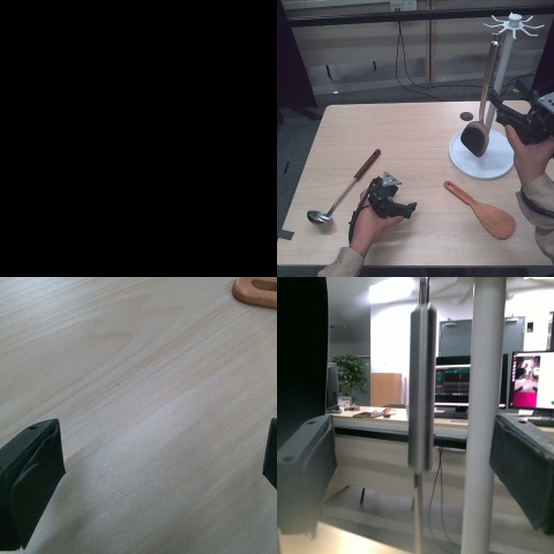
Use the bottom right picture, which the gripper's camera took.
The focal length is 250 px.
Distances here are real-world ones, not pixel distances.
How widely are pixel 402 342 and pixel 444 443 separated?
4090mm

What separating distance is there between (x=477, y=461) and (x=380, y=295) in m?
5.27

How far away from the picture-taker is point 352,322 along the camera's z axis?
508.3 cm

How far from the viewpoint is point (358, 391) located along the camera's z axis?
5020 millimetres

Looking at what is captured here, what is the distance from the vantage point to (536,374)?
158.8 cm

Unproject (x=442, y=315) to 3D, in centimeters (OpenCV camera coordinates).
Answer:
(49.1, -185.3, 471.1)

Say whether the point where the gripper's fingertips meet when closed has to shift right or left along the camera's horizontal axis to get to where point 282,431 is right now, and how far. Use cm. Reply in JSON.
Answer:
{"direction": "left", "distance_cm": 79.6}

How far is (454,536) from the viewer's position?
5.209 feet

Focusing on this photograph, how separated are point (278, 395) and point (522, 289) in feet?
14.34

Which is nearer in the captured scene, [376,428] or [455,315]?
[376,428]

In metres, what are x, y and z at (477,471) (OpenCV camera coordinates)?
(0.040, 0.037, 0.171)

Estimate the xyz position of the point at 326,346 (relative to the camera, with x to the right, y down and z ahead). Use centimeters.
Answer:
(-47.8, -36.7, 129.6)

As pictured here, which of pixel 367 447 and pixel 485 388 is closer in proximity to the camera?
pixel 485 388

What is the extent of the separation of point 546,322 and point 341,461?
161.42 inches

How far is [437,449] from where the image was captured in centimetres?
153.9

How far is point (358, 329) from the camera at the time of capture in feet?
16.61

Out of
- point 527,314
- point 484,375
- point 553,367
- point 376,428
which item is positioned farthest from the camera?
point 527,314

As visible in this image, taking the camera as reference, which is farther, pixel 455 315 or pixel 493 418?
pixel 455 315

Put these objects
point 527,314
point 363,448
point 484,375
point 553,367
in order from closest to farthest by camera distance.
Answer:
1. point 484,375
2. point 553,367
3. point 363,448
4. point 527,314

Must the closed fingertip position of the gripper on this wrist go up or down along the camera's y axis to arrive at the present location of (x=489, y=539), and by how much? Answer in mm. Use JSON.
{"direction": "down", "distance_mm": 80}

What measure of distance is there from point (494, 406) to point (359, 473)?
5.639ft

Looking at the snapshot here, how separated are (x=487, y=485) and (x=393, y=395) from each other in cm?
481.3

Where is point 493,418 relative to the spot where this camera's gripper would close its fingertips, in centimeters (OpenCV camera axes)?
(5.2, -0.4, 5.3)

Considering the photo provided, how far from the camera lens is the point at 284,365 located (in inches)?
54.36

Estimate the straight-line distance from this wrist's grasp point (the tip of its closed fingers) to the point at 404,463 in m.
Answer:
1.56

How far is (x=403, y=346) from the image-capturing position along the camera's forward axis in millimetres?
4884

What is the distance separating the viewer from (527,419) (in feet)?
5.33
